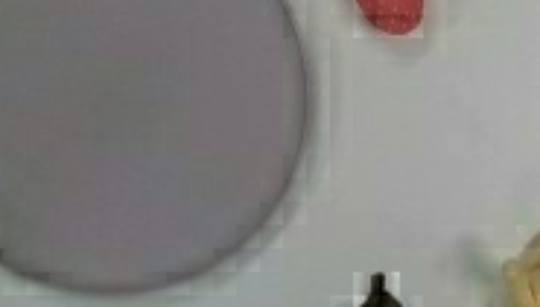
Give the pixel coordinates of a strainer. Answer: I'd need a view that shows the strainer, and this one doesn't.
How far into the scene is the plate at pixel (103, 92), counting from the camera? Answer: It's about 580 mm away.
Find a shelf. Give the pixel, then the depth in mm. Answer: I can't see the shelf here.
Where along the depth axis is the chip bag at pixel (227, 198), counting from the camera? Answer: The camera can't see the chip bag from here.
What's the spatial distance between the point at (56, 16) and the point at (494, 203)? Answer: Best guess: 300 mm.
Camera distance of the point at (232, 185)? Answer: Roughly 573 mm from the viewpoint.
